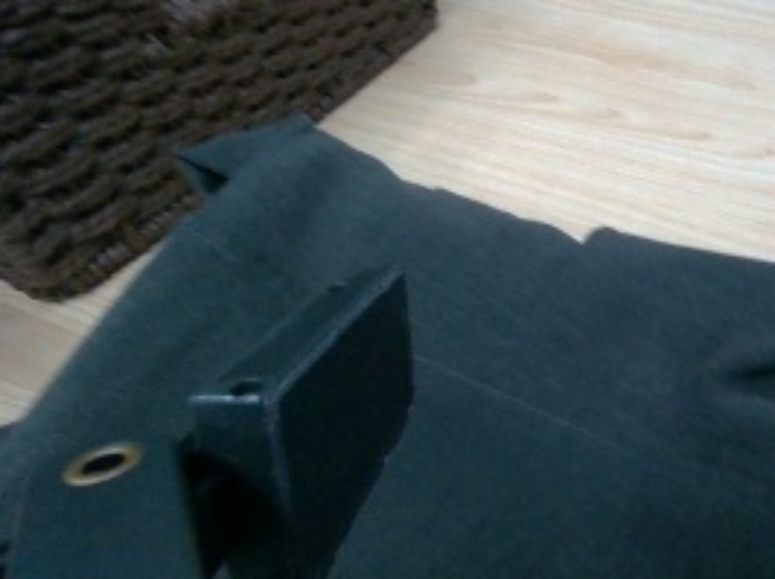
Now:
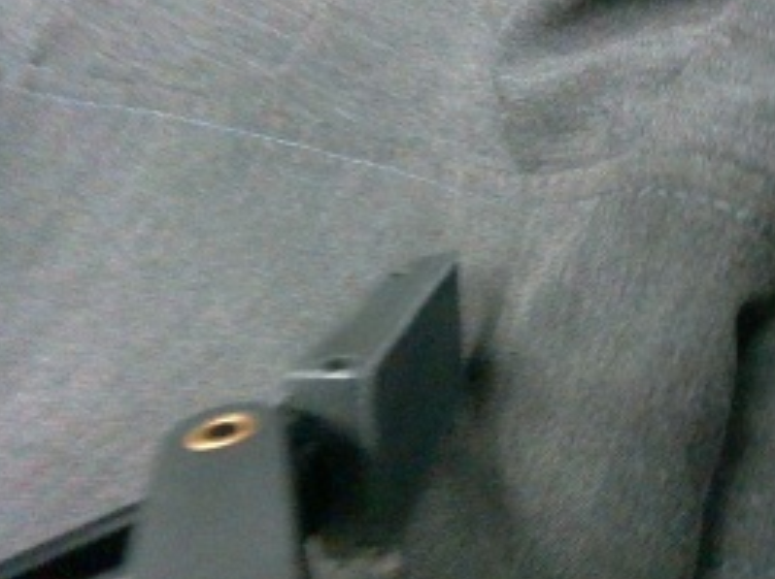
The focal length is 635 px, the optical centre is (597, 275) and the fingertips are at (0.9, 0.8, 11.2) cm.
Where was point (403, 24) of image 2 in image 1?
[597, 325]
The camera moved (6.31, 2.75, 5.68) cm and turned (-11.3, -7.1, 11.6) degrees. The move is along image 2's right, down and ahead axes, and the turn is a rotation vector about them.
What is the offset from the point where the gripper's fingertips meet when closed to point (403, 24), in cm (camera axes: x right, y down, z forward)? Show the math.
In image 1: (597, 325)
Lens distortion: small
Corrected for the turn = (597, 325) rotated by (11.3, 7.1, -11.6) degrees = (673, 191)
Shift in x = 673 − 403 = 270 px
Pixels from centre = 673 − 597 = 76 px
Depth = (focal length × move right − pixels from centre × move ahead) / shift = (635 × 6.31 − 76 × 5.68) / 270 = (4006.85 − 431.68) / 270 = 3575.17 / 270 = 13.2 cm
Right of the camera = (x − centre x) × depth / focal length = (403 − 597) × 13.2 / 635 = -4.0 cm
Down from the camera = (y − centre y) × depth / focal length = (24 − 275) × 13.2 / 635 = -5.2 cm
Offset = (right, down, depth) − fingertips = (-4.0, -5.2, 13.2) − (0.9, 0.8, 11.2) = (-4.9, -6.0, 2.0) cm
Is that point where the fingertips would close? no
